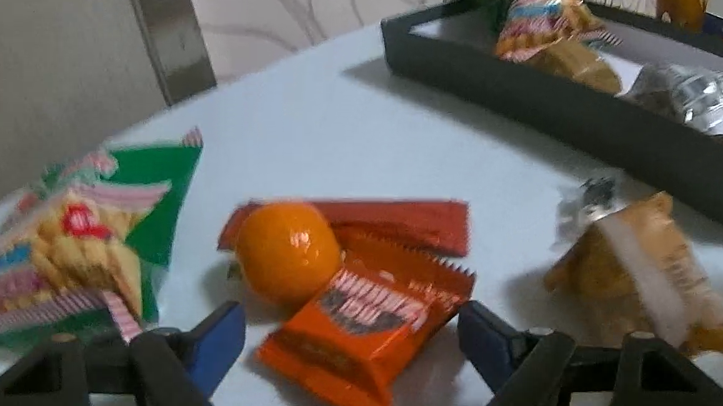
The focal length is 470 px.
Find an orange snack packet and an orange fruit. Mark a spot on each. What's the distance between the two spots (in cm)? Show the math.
Orange snack packet: pixel (368, 322), depth ≈ 14.8 cm
Orange fruit: pixel (289, 255), depth ≈ 16.4 cm
Difference in the image plane ≈ 3.5 cm
Depth difference = 16.4 − 14.8 = 1.6 cm
Straight-line distance = √(difference in the image plane² + depth difference²) = √(3.5² + 1.6²) = 3.8 cm
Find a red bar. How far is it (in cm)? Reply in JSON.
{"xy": [406, 219], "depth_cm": 20.2}
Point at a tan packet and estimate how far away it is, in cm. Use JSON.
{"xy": [650, 278], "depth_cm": 12.2}
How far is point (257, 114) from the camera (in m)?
0.34
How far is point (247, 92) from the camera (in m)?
0.38
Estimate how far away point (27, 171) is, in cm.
38.8
